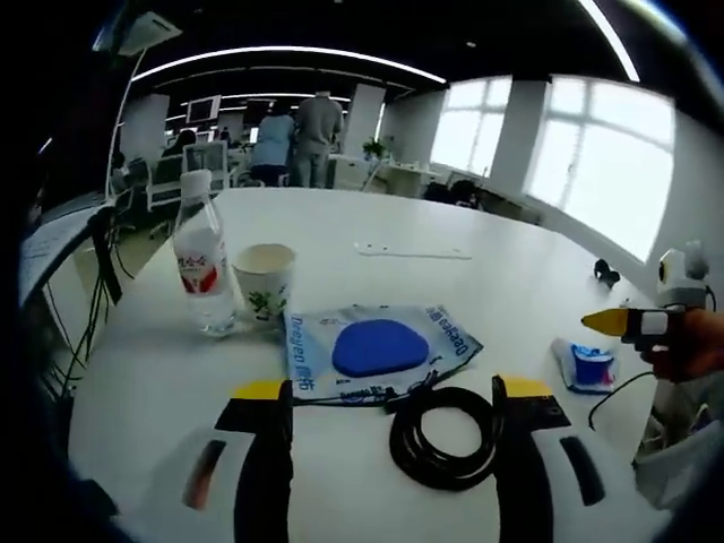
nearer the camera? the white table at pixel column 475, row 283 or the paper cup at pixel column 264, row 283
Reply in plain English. The paper cup, by the look of it.
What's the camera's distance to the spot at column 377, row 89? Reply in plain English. Approximately 436.8 centimetres.
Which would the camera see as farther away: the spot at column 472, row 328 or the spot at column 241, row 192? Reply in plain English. The spot at column 241, row 192 is the more distant one.
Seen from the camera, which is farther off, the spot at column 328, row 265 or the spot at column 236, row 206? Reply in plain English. The spot at column 236, row 206, it's more distant.
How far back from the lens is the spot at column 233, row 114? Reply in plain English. About 368.0 centimetres.
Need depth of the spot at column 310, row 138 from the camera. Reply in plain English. Looks like 210.7 centimetres.
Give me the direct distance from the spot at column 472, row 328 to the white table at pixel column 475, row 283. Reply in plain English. approx 15.3 centimetres
